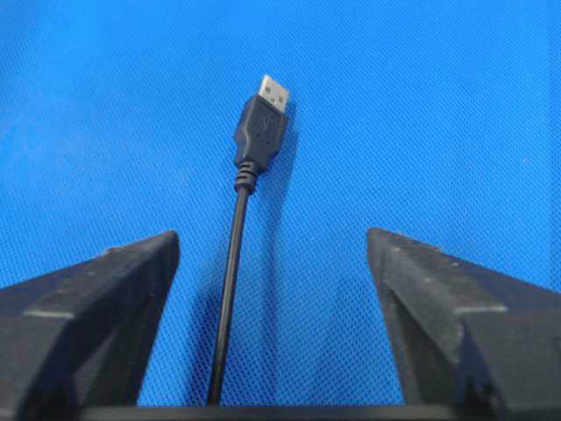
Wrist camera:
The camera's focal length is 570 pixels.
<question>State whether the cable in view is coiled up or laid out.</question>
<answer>The visible part of the cable is laid out nearly straight.</answer>
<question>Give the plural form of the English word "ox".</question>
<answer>The plural of "ox" is "oxen".</answer>
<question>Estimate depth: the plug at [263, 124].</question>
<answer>18.9 centimeters</answer>
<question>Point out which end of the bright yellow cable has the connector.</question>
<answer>The cable is black, not yellow; its visible connector is at the top.</answer>
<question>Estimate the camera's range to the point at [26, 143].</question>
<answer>20.8 centimeters</answer>
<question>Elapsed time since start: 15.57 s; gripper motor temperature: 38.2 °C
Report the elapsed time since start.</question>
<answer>15.57 s</answer>
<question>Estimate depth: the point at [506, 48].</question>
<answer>21.8 centimeters</answer>
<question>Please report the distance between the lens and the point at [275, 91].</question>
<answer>19.7 centimeters</answer>
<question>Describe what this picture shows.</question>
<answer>A black cable with a USB connector lies on a blue textured surface, with two dark gripper fingers at the lower edges of the view.</answer>
